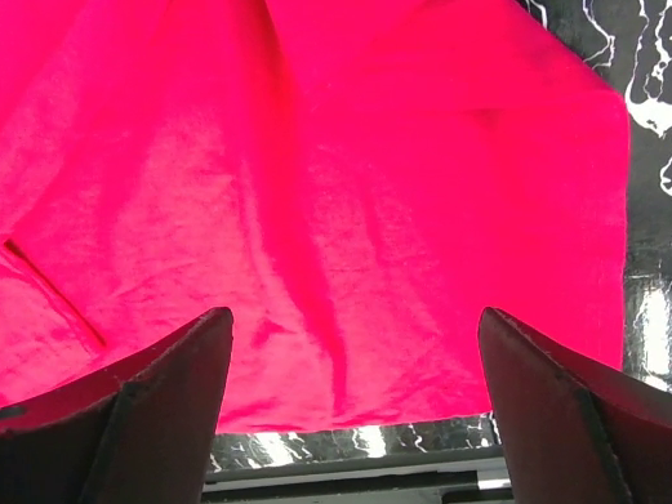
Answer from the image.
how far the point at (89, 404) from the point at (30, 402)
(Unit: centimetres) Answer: ~1.2 cm
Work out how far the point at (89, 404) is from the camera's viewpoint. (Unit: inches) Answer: About 3.1 in.
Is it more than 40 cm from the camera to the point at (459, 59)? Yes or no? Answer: No
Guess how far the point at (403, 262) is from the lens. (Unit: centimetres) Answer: The point at (403, 262) sits about 29.4 cm away.
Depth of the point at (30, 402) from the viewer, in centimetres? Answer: Estimated at 8.4 cm.
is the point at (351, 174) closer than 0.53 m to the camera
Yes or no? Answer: Yes
